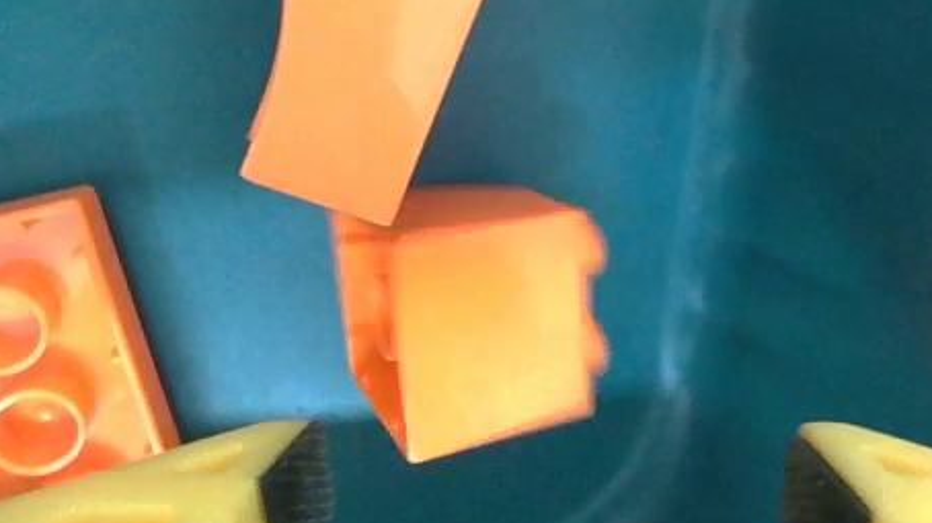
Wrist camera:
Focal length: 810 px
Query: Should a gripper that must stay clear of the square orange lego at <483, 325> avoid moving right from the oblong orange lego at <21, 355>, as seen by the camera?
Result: yes
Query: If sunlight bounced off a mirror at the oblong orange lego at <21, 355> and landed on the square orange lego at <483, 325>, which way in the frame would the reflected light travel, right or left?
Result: right
